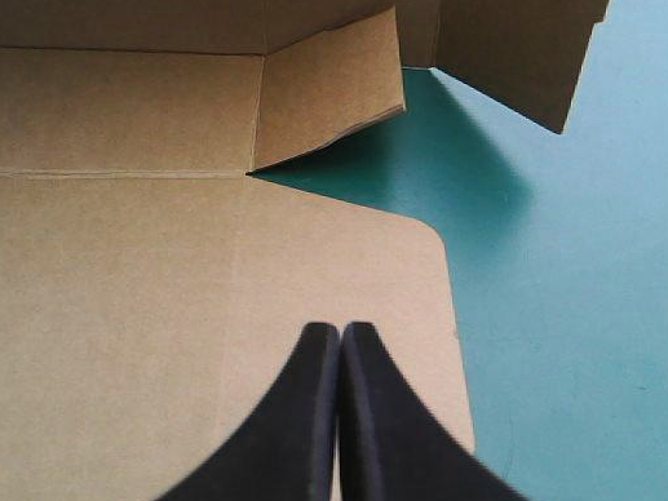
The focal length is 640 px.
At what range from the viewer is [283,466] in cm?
7.5

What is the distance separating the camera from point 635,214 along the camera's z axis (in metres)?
0.314

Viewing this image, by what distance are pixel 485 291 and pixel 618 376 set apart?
62 mm

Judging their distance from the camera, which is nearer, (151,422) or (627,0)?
(151,422)

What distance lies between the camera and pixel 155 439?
244 mm

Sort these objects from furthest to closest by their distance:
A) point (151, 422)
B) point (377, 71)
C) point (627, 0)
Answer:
1. point (627, 0)
2. point (377, 71)
3. point (151, 422)

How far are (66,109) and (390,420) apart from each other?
314 millimetres

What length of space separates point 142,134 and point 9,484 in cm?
17.6

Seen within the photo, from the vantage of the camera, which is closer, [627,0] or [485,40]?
[485,40]

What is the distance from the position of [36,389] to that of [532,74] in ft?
0.847

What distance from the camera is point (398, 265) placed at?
295mm

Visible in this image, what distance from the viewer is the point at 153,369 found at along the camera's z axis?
0.259m

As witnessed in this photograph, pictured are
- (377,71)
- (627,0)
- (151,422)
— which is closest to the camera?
(151,422)

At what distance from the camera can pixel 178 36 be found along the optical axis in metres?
0.359

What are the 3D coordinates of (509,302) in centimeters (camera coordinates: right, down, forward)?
(7.7, 2.3, 28.5)

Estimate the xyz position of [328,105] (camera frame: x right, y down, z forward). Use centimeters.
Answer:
(-0.3, -7.4, 31.9)

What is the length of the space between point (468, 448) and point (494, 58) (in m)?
0.192

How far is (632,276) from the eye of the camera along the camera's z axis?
0.964ft

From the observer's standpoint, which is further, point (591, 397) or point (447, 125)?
point (447, 125)

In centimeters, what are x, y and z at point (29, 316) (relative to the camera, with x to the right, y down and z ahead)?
(-12.7, 2.7, 27.1)

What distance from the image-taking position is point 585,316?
28.2 cm

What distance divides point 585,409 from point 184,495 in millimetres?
225

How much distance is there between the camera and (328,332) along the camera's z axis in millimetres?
114
